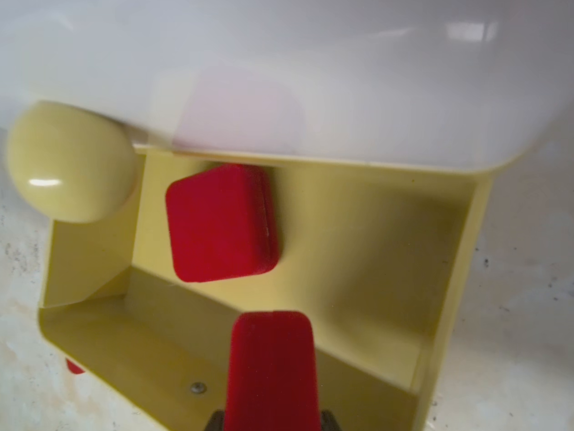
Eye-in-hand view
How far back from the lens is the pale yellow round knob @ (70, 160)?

Roughly 8.1 cm

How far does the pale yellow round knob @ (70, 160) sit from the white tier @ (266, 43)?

Roughly 6.5 cm

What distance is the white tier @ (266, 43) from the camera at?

Roughly 4.7 cm

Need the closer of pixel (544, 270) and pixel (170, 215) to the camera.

Pixel (544, 270)

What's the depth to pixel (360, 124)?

Roughly 6.6 cm

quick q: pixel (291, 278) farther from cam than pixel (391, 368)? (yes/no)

Yes

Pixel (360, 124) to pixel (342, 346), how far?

Roughly 11.4 cm

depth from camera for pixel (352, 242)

Roughly 14.7 cm

